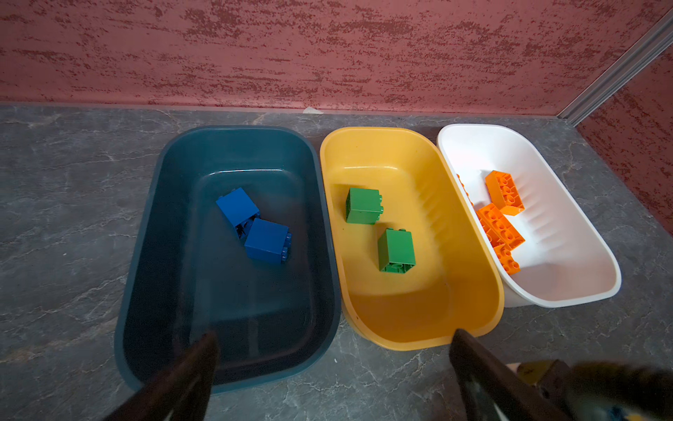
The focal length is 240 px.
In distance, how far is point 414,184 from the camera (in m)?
0.357

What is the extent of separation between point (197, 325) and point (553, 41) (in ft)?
2.208

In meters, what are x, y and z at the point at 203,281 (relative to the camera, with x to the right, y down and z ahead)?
(-0.137, 0.072, 0.249)

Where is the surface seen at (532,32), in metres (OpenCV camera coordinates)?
(0.334, -0.277, 0.398)

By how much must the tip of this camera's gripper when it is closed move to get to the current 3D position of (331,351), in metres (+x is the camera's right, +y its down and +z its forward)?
(-0.002, 0.084, 0.146)

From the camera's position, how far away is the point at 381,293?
0.273 metres

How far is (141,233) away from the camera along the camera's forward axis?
201 millimetres

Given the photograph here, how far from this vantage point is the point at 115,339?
16.4 centimetres

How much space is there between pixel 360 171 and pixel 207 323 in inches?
10.20

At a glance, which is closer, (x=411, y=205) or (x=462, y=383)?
(x=462, y=383)

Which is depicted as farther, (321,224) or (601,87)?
(601,87)

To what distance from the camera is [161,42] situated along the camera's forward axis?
1.058 ft

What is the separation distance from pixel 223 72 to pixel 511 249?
48.2 centimetres

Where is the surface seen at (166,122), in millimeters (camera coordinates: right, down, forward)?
(-249, -120, 352)

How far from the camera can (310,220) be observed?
0.965ft

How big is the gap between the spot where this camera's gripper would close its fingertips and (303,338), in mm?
162

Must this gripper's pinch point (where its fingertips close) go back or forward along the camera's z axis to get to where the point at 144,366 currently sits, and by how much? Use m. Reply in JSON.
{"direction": "forward", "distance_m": 0.078}

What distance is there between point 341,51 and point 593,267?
430mm

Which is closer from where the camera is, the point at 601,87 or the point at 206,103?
the point at 206,103

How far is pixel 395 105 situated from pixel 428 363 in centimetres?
41.3

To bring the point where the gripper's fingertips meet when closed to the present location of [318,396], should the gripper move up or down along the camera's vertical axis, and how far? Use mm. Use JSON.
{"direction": "down", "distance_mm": 113}

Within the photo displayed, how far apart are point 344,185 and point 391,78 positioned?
0.220 meters

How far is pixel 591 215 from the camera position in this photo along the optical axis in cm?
40.0

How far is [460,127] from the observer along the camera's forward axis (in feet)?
1.159

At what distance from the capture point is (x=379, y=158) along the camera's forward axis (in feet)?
1.169

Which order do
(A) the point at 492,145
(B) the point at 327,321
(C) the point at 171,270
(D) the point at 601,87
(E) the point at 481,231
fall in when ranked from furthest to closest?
(D) the point at 601,87, (A) the point at 492,145, (E) the point at 481,231, (C) the point at 171,270, (B) the point at 327,321

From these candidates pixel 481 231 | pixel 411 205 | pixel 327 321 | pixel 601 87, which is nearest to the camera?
pixel 327 321
